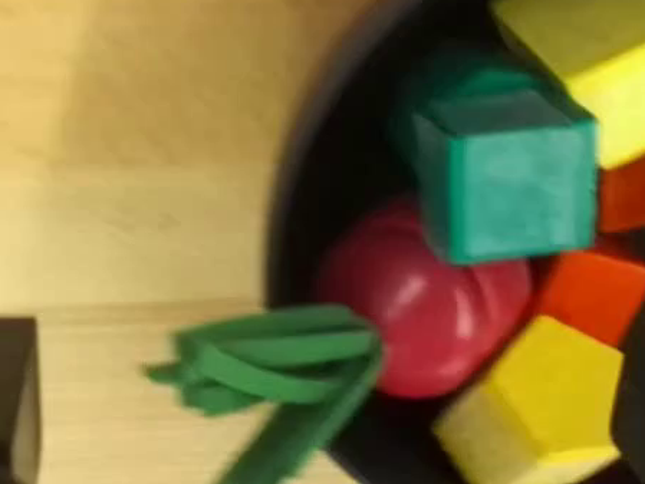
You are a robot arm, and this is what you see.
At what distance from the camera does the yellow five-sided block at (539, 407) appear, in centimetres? approximately 28.2 cm
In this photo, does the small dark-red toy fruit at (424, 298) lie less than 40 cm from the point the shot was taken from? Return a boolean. true
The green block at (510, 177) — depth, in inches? approximately 9.9 in
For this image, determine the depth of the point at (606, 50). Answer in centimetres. approximately 26.3 cm
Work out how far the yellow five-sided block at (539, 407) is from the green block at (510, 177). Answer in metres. approximately 0.067 m
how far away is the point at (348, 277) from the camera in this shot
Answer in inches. approximately 11.1 in
